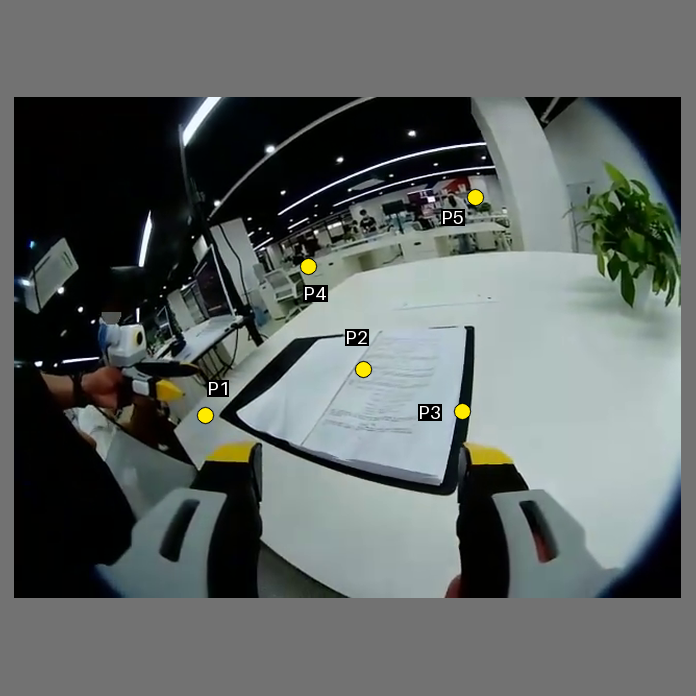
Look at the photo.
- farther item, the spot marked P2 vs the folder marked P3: spot marked P2
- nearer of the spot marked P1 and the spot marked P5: spot marked P1
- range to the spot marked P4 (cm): 289
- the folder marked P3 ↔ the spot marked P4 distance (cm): 304
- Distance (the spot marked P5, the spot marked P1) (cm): 775
